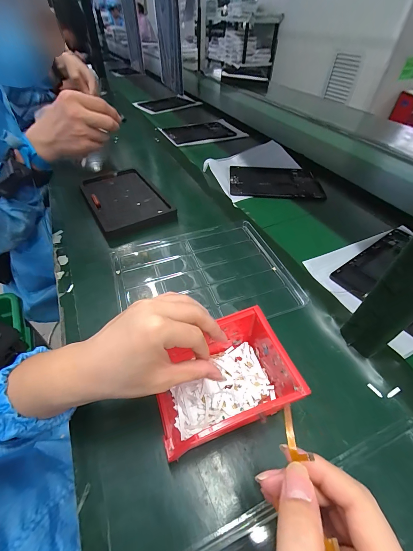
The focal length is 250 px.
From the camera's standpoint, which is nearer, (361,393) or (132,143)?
(361,393)

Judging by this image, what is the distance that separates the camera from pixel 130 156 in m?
0.832

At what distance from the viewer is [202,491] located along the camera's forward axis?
23.6 centimetres

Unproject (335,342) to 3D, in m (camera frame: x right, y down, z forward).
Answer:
(0.175, 0.091, 0.337)

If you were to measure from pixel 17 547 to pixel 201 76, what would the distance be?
2.672 m

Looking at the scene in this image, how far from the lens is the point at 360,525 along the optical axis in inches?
4.75

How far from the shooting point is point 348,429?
273 mm

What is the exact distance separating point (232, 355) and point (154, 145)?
0.829 meters

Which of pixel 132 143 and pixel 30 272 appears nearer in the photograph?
pixel 30 272

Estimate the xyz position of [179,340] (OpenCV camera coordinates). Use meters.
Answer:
(-0.022, 0.053, 0.199)

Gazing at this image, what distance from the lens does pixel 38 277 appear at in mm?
683

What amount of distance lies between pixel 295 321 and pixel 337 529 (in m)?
0.236

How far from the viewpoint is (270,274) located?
421 millimetres

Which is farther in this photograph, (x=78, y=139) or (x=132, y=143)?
(x=132, y=143)

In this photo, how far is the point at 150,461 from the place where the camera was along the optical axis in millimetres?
259

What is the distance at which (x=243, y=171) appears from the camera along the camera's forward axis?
719mm

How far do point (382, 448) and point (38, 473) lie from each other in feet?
1.419

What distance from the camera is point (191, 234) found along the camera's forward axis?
0.492 meters

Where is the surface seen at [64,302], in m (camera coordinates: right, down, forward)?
(-0.224, 0.042, 0.390)

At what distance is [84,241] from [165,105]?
1.129 m

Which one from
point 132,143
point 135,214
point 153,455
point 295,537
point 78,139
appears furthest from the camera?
point 132,143

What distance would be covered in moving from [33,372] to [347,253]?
0.508 m

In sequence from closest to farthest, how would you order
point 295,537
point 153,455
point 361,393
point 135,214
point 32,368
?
1. point 295,537
2. point 32,368
3. point 153,455
4. point 361,393
5. point 135,214
